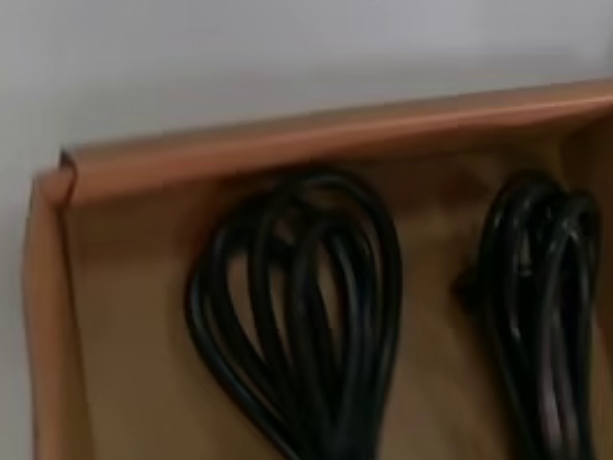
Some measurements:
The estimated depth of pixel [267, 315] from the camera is 271 millimeters.
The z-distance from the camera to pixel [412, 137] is 274 millimeters.
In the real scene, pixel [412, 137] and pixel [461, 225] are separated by 47 millimeters, point to point.
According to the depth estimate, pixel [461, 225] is 308 millimeters from the camera.
